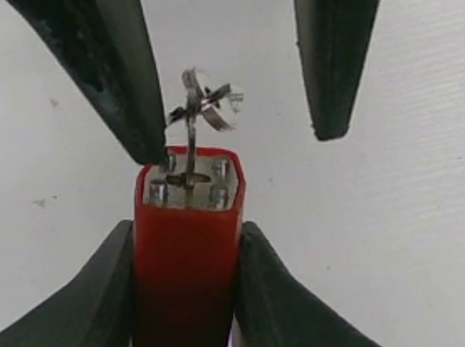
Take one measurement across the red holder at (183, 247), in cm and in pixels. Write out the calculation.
Physical size ≈ 1.7 cm
Opposite edges: (135, 252), (237, 261)
Apparent size = √((237 − 135)² + (261 − 252)²) = 102 px
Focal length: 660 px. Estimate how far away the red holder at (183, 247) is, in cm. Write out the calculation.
Depth = focal length × physical size ÷ apparent size = 660 × 1.7 ÷ 102 = 11.0 cm
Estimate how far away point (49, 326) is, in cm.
8.5
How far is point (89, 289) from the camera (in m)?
0.100
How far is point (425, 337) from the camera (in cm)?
35.5
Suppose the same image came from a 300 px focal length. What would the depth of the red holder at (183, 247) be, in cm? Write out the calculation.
Depth = focal length × physical size ÷ apparent size = 300 × 1.7 ÷ 102 = 5.0 cm
